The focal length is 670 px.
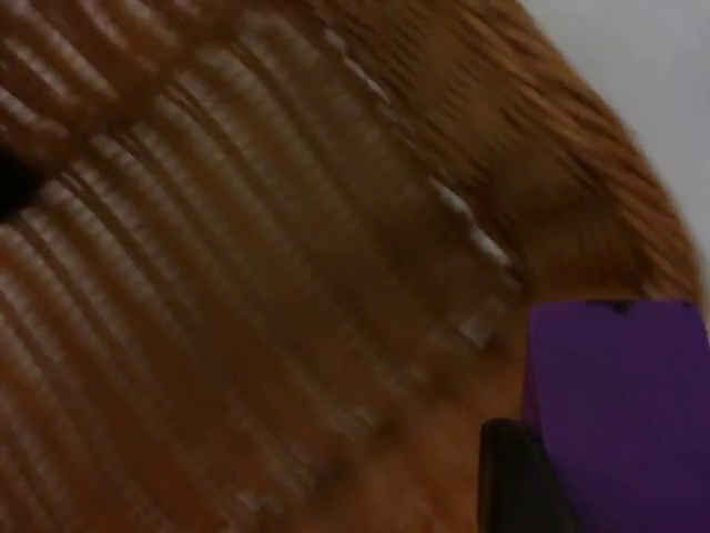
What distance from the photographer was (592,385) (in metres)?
0.108

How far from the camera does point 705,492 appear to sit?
0.097 m

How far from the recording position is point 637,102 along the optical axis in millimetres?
371

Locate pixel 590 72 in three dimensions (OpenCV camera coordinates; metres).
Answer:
(0.129, -0.116, 0.372)

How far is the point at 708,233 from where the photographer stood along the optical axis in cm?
36.4

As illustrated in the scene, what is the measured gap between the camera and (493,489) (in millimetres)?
91

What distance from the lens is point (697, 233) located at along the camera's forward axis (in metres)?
0.364

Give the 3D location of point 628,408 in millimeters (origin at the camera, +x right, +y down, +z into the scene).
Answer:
(42, 19, 105)

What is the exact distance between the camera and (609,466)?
0.326 ft

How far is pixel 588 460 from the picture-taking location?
10.0 centimetres

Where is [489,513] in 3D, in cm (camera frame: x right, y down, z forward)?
(1.7, 2.8, 8.5)

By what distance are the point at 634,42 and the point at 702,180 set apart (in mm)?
84

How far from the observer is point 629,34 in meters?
0.374
